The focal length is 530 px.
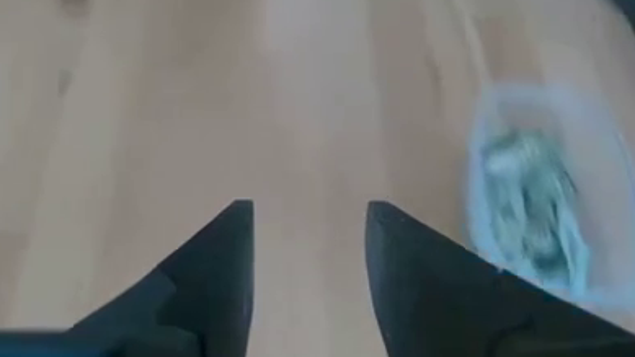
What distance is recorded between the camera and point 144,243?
0.322 metres

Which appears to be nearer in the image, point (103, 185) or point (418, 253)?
point (418, 253)

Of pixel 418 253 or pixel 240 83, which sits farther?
pixel 240 83

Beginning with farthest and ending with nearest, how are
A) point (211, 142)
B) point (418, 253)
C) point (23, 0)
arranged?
point (23, 0) > point (211, 142) > point (418, 253)

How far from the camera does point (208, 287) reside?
67mm

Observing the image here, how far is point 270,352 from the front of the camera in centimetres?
30.5

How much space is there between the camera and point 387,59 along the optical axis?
0.429 m

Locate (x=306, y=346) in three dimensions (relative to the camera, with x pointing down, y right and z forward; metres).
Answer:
(0.096, -0.008, 0.311)

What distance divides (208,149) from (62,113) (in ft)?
0.353

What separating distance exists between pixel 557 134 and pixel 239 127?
0.236m

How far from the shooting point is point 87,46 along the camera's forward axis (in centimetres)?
38.8

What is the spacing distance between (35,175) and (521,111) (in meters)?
0.351

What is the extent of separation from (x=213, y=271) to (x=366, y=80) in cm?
35.8

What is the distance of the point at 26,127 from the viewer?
0.346 metres

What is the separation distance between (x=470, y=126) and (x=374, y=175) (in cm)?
8.9

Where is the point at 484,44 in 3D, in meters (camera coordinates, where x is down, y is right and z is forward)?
(-0.112, 0.137, 0.453)

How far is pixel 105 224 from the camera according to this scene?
324mm

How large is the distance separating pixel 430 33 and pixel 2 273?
366mm

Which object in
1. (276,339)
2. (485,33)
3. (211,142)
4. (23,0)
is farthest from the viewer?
(485,33)

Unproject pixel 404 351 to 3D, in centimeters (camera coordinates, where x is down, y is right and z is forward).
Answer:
(2.8, 1.4, 8.9)

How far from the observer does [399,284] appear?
0.090 metres

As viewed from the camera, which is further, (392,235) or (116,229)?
(116,229)

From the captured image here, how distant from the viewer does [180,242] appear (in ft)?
1.072
